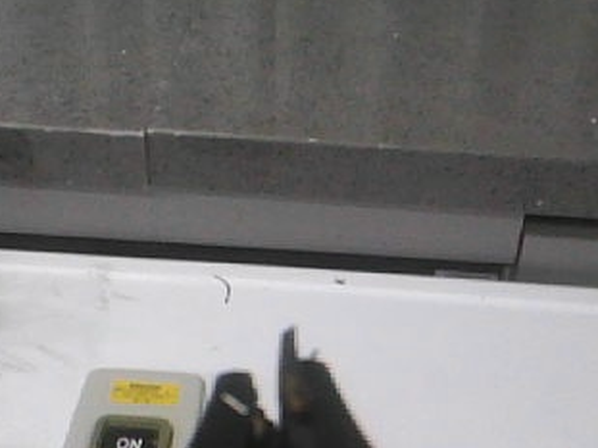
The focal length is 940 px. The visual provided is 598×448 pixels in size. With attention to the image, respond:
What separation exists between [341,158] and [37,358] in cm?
19.9

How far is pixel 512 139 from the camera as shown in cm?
54.4

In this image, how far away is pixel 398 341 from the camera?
53.6 cm

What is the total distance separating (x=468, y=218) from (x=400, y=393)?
0.403 feet

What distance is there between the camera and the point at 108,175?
544 mm

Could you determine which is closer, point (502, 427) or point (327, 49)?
point (502, 427)

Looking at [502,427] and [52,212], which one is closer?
[502,427]

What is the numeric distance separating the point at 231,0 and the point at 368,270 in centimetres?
24.2

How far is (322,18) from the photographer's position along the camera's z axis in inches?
26.96

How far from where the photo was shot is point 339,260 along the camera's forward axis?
1.953 feet

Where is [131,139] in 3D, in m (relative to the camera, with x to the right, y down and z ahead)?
(-0.095, -0.048, 0.530)

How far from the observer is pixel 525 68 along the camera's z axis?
0.63 meters

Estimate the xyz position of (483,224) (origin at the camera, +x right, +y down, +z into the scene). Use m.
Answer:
(0.110, 0.000, 0.572)

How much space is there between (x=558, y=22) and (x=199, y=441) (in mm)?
658

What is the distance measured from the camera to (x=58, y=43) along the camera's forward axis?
2.049 ft

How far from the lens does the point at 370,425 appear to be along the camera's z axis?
1.586ft

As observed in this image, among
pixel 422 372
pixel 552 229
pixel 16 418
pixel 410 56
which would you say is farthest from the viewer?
pixel 410 56

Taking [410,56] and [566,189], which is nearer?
[566,189]

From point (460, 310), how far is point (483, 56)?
18.2cm

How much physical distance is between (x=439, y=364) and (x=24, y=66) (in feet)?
1.03

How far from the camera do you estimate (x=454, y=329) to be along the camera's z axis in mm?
546

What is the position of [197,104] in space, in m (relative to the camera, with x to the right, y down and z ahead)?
(-0.061, -0.071, 0.562)

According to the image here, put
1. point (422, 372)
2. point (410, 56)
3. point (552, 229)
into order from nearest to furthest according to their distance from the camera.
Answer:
point (422, 372) < point (552, 229) < point (410, 56)
